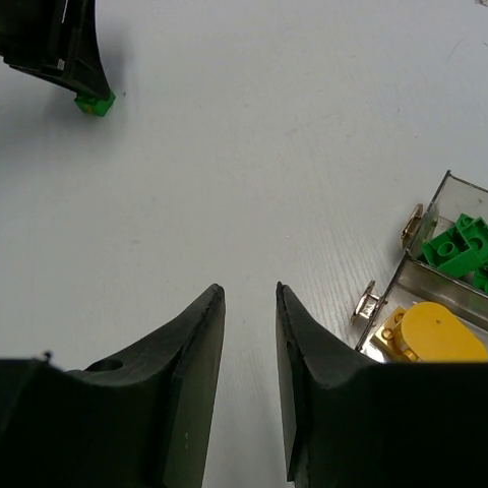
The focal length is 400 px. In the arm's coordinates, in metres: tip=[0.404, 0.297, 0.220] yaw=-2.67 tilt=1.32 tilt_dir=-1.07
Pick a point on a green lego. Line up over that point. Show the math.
Green lego: pixel (90, 106)
Going straight down, the gripper lands at: (284, 371)
Offset right in the image ≈ -0.218 m
Offset up in the image ≈ 0.291 m
Image right, in the arm's axes = (cos(yaw), sin(yaw)) = (cos(-2.67), sin(-2.67)) = (-0.891, -0.454)
Image up, in the arm's axes = (-sin(yaw), cos(yaw)) = (0.454, -0.891)
Move = offset right * image right + offset up * image up = -0.218 * (-0.891, -0.454) + 0.291 * (0.454, -0.891) = (0.326, -0.160) m
Target = tip + move = (0.404, 0.297) + (0.326, -0.160) = (0.730, 0.137) m
Distance to move = sqrt(0.326^2 + (-0.160)^2) = 0.363 m
Lined up before the move (within 0.02 m)? 0.363 >= 0.02, so no
